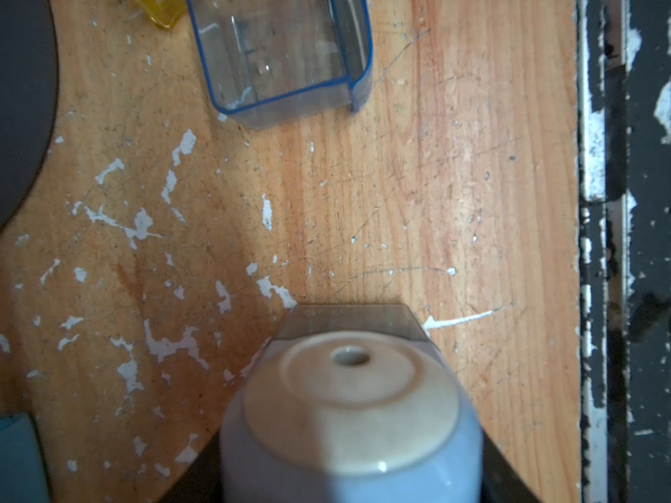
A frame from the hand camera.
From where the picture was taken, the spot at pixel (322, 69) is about 11.9cm away.
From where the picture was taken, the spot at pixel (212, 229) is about 12.9cm away.
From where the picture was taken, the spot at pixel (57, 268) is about 13.6cm away.
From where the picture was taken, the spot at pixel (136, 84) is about 12.5cm away.
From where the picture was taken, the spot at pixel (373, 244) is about 12.6cm away.
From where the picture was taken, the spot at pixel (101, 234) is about 13.3cm away.
